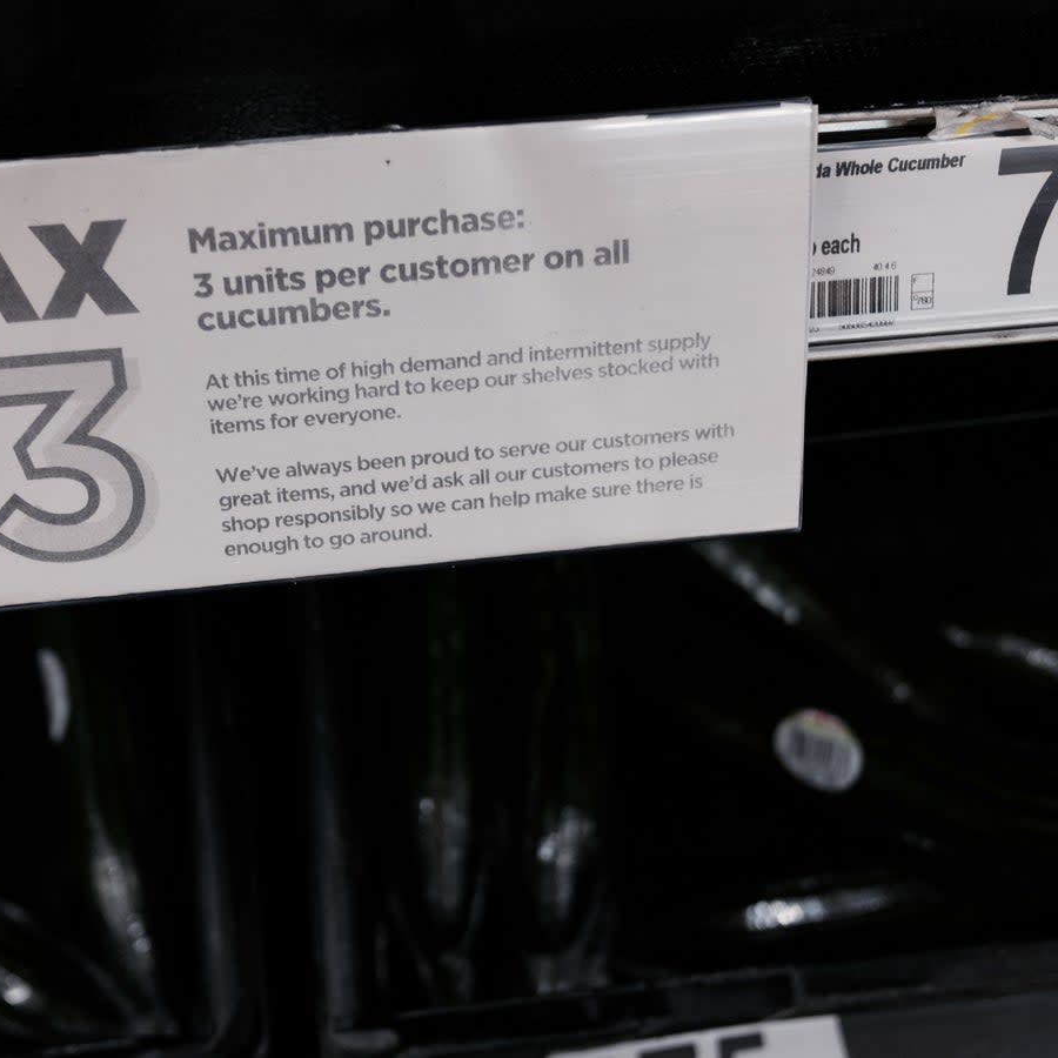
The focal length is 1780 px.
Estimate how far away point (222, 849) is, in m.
0.462
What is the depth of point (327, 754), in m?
0.475
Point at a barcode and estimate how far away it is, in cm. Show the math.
Location: (855, 296)
Edges: (809, 303), (901, 290)
Apparent size = sqrt((901 - 809)^2 + (303 - 290)^2) = 93 px
Actual size: about 1.9 cm
Distance from the camera = focal length * actual size / apparent size = 1780 * 1.9 / 93 = 36.4 cm
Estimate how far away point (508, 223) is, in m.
0.337
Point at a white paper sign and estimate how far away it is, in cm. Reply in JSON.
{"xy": [296, 352], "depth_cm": 34.1}
